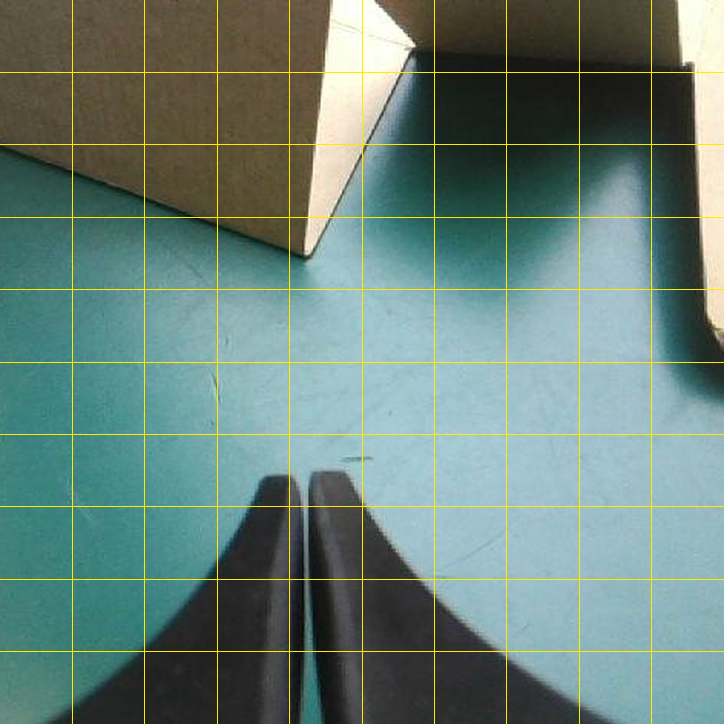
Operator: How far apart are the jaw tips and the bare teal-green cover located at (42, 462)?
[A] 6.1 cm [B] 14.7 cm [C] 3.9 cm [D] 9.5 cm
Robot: [B] 14.7 cm
